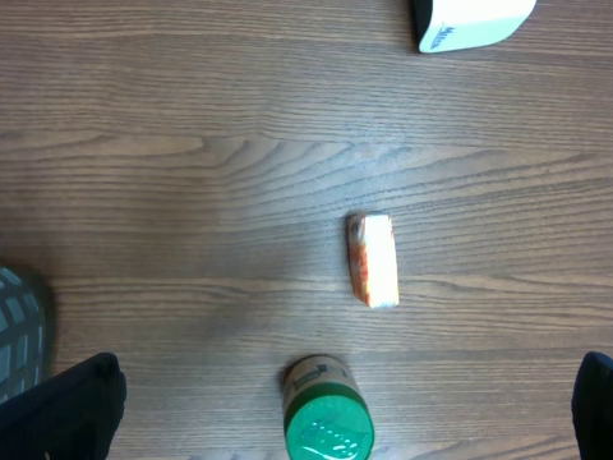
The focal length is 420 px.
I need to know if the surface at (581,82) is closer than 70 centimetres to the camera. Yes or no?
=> Yes.
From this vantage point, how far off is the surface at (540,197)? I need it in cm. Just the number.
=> 39
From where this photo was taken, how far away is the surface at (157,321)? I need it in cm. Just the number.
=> 37
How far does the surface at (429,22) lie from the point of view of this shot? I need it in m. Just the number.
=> 0.33
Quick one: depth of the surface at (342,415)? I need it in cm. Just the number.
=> 30
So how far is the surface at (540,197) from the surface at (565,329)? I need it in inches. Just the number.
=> 5
